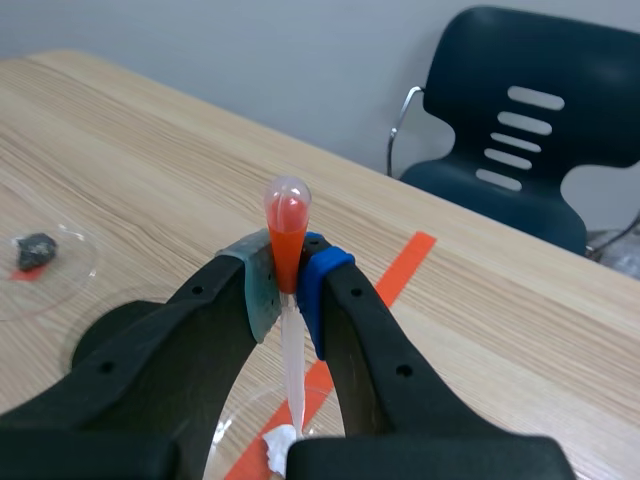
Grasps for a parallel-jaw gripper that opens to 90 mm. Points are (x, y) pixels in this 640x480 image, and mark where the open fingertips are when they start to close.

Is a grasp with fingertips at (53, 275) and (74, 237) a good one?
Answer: No

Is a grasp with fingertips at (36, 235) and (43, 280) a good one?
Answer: Yes

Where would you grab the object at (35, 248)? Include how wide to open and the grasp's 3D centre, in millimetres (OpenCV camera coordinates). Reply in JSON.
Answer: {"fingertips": [[35, 282], [50, 234]], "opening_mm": 53, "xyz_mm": [-221, 14, 301]}

